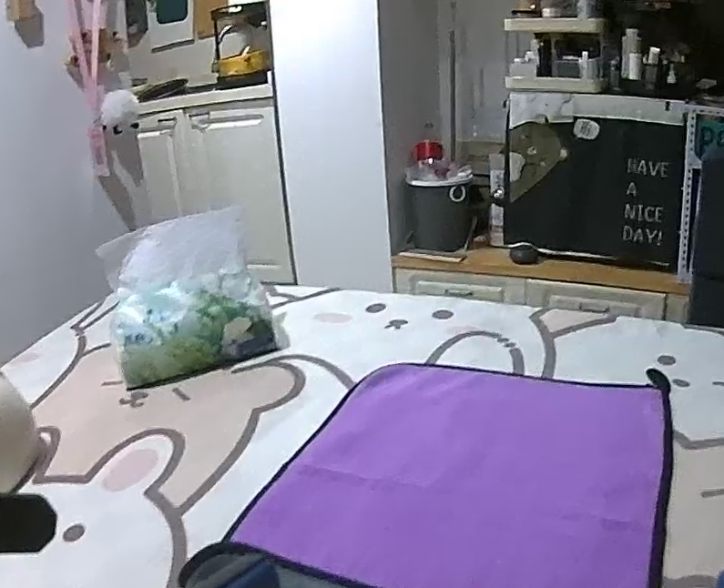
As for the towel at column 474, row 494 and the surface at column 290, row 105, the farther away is the surface at column 290, row 105.
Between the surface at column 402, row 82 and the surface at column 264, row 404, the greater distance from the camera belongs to the surface at column 402, row 82.
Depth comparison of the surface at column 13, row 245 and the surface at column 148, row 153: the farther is the surface at column 148, row 153.
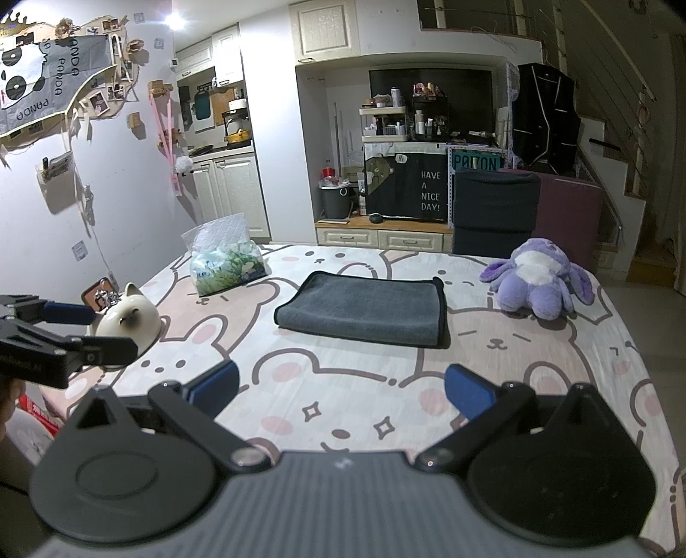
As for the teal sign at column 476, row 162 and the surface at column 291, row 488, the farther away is the teal sign at column 476, row 162.
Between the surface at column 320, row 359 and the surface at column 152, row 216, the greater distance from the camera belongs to the surface at column 152, row 216.
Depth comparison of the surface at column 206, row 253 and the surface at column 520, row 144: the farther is the surface at column 520, row 144.
